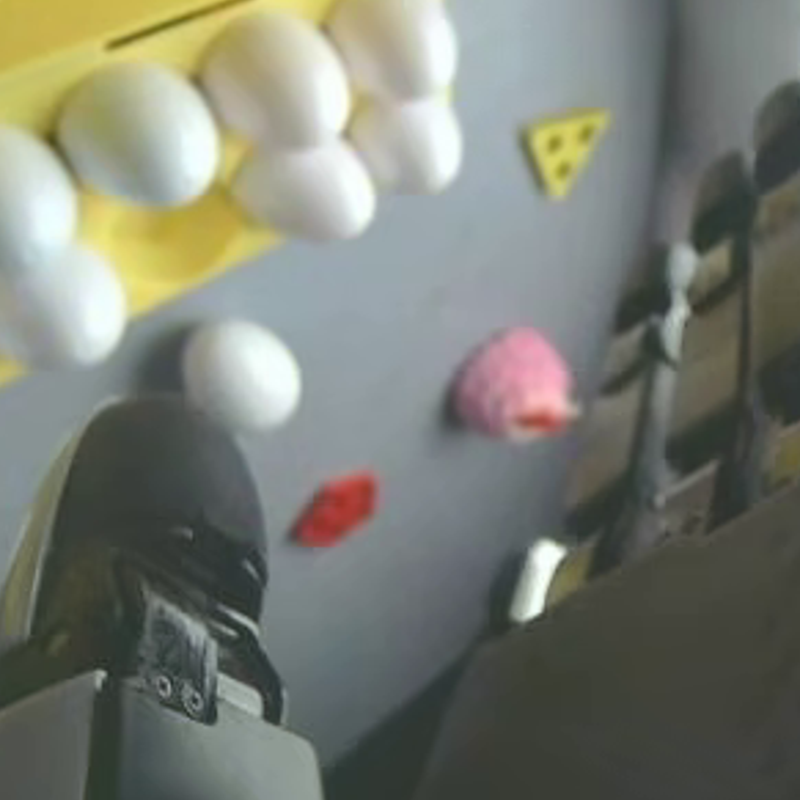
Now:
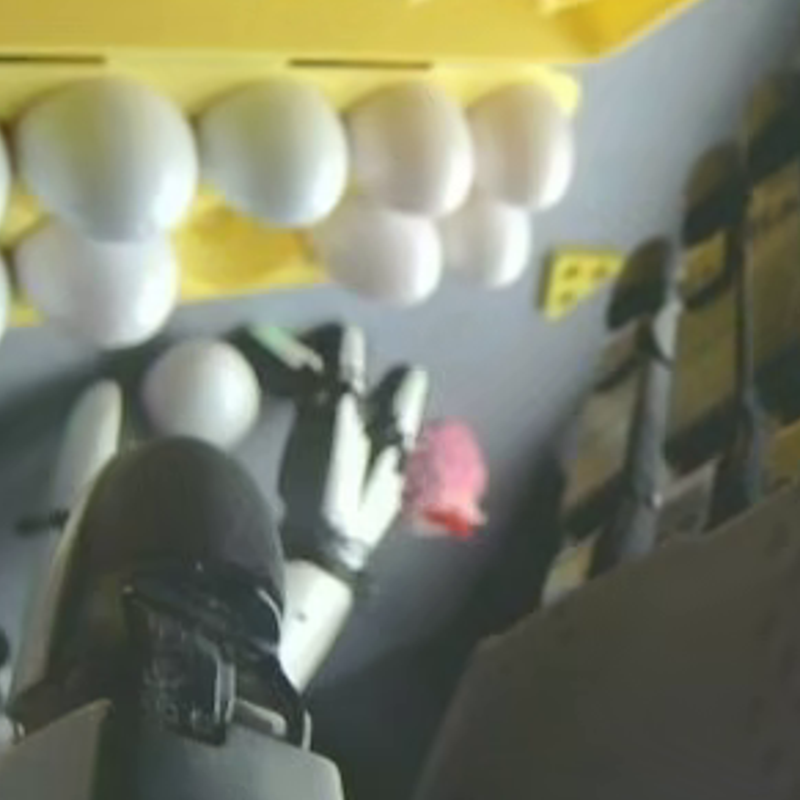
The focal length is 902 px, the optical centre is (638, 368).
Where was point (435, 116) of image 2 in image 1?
[281, 43]
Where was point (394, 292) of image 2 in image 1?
[334, 231]
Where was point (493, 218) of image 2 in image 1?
[405, 121]
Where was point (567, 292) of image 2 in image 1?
[561, 165]
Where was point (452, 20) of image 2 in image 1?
out of view
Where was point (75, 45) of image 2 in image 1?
out of view
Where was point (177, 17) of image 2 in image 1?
out of view
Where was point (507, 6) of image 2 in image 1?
out of view
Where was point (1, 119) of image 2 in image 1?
out of view
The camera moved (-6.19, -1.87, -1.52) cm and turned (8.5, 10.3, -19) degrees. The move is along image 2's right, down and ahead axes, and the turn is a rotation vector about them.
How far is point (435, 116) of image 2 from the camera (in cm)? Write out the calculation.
In image 1: (281, 43)
Lens distortion: small
Corrected for the turn = (281, 43) rotated by (-8.5, -10.3, 19) degrees = (217, 40)
Disparity in x = 217 - 435 = -218 px
Pixels from centre = 217 - 638 = -421 px
Depth = (focal length * move right - pixels from centre * move ahead) / disparity = (902 * (-6.19) - (-421) * (-1.52)) / (-218) = (-5583.38 - 639.92) / (-218) = -6223.3 / (-218) = 28.5 cm
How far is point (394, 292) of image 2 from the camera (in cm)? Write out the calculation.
In image 1: (334, 231)
Lens distortion: small
Corrected for the turn = (334, 231) rotated by (-8.5, -10.3, 19) degrees = (195, 235)
Disparity in x = 195 - 394 = -199 px
Pixels from centre = 195 - 638 = -443 px
Depth = (focal length * move right - pixels from centre * move ahead) / disparity = (902 * (-6.19) - (-443) * (-1.52)) / (-199) = (-5583.38 - 673.36) / (-199) = -6256.74 / (-199) = 31.4 cm
